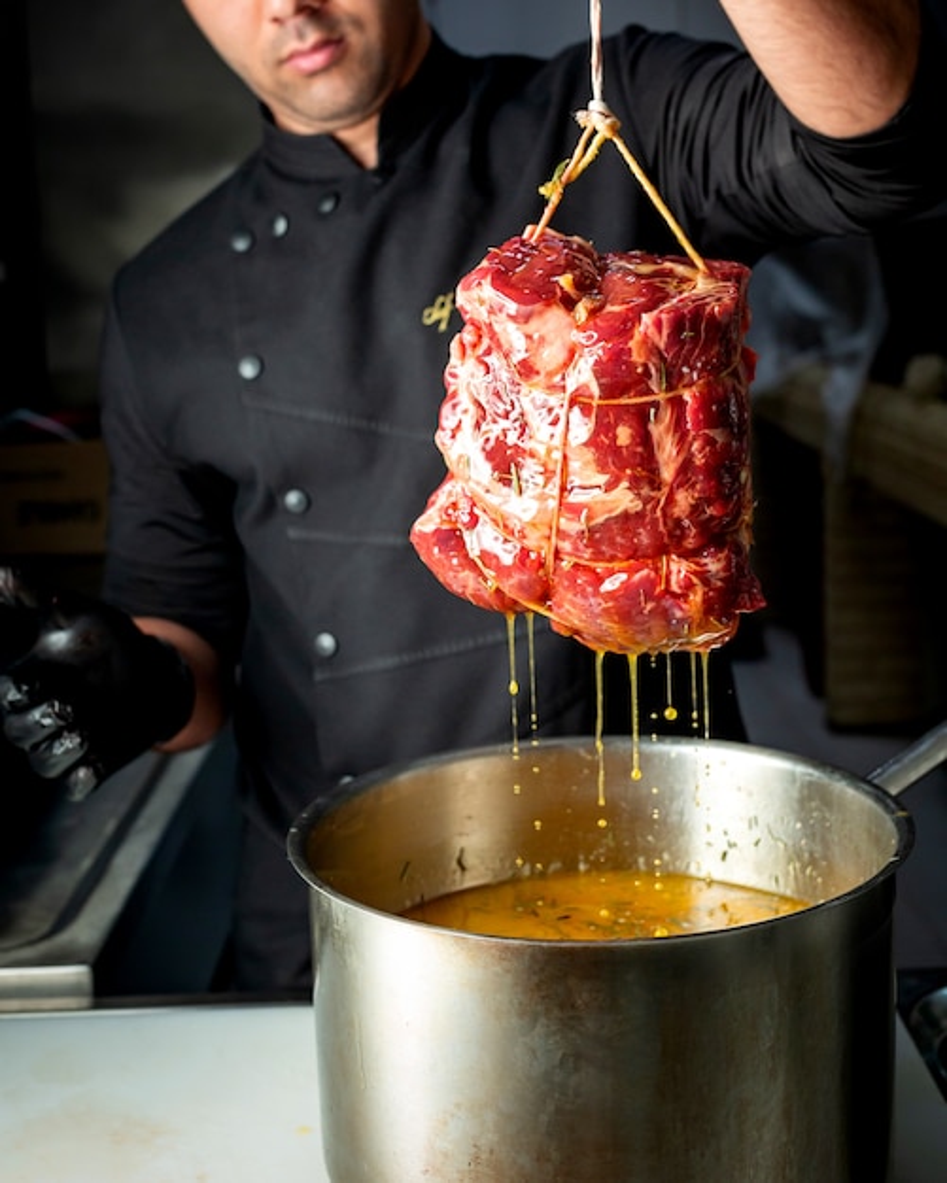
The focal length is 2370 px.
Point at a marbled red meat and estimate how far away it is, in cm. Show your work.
Pixel: (600, 446)
Endpoints: (581, 239), (619, 651)
Size in the image = √((619 - 581)² + (651 - 239)²) = 414 px
Real size ≈ 17.2 cm
Depth = focal length × real size / size in the image = 2370 × 17.2 / 414 = 98.5 cm
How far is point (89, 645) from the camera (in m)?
1.363
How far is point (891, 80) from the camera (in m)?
1.078
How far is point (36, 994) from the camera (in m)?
1.351
